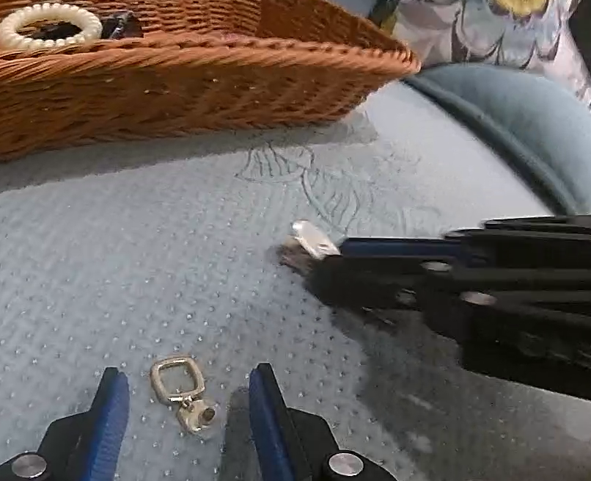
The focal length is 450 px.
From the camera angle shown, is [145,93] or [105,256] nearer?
[105,256]

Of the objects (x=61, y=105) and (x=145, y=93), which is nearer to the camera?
(x=61, y=105)

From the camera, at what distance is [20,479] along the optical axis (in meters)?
0.060

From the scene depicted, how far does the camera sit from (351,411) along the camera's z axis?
139 millimetres

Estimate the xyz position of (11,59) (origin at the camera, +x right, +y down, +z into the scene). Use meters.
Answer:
(-0.094, -0.066, 0.125)

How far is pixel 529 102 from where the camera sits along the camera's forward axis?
0.429m

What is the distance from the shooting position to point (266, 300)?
16.0 centimetres

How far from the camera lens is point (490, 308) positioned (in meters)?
0.104

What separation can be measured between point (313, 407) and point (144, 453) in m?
0.054

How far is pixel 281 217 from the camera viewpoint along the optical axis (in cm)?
19.8

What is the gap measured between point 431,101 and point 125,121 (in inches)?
15.16

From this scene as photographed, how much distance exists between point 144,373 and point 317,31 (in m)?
0.284

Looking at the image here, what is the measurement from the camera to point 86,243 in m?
0.152

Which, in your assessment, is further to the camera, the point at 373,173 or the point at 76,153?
the point at 373,173

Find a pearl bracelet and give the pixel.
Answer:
(48, 27)

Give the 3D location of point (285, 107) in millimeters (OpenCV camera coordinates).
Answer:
(-4, -75, 250)

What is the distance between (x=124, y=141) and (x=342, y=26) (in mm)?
186

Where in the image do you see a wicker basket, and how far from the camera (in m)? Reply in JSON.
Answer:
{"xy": [131, 107], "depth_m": 0.184}

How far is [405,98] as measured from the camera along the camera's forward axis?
1.415ft

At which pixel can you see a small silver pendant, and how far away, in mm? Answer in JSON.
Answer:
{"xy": [179, 401], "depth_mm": 121}
